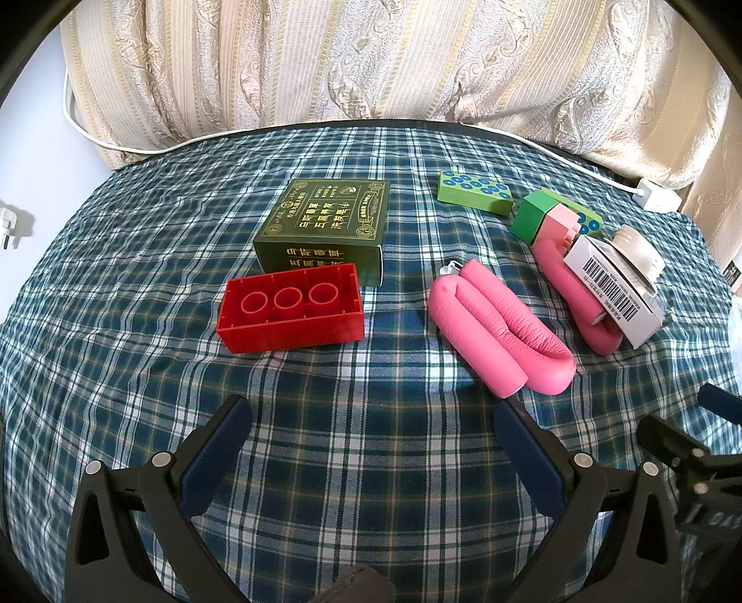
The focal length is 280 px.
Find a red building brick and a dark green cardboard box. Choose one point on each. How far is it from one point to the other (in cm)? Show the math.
Red building brick: at (292, 309), depth ≈ 12.0 cm
Dark green cardboard box: at (325, 223), depth ≈ 14.5 cm
Difference across the image ≈ 4.7 cm
Depth difference = 14.5 - 12.0 = 2.5 cm
Total distance = √(difference across the image² + depth difference²) = √(4.7² + 2.5²) = 5.3 cm
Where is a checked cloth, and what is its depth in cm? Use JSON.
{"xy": [325, 464], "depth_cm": 10.1}
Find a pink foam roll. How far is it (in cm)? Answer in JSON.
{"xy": [496, 330], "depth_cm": 12.5}
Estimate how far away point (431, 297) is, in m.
0.13
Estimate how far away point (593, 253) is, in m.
0.11
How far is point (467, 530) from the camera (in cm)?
8.2
